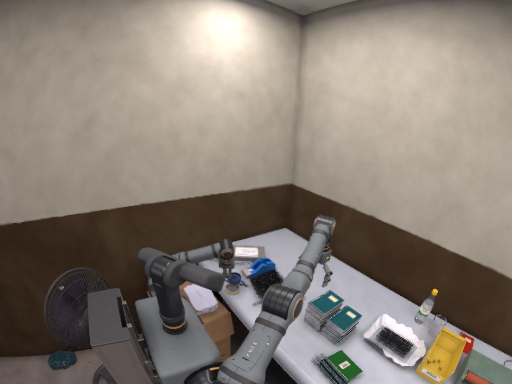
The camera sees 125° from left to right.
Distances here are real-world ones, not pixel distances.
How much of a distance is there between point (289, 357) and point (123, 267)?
3.675 feet

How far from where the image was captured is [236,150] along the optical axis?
1.521 metres

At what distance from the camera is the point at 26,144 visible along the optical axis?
776mm

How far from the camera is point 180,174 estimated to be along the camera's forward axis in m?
1.351

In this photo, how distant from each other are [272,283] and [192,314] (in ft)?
2.466

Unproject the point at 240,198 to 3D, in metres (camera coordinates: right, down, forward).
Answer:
(-0.109, 0.046, 1.651)

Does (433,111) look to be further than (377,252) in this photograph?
No

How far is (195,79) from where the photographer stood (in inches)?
48.09

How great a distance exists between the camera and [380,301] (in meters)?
1.103

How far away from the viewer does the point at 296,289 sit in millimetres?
576

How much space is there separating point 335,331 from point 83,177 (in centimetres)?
145.5

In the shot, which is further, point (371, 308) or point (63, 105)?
point (371, 308)

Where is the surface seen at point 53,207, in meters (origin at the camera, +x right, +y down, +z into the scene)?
(-1.113, 0.085, 0.948)

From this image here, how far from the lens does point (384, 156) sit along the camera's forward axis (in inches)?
46.81

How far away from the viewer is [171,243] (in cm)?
144.1

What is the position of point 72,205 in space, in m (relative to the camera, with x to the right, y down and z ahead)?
(-1.013, 0.075, 1.016)

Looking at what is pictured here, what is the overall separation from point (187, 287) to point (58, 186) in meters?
0.953

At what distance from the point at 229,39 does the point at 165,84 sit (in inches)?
19.77

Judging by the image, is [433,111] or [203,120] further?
[203,120]

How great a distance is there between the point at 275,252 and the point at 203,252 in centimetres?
72.2

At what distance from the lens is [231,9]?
117.3 cm
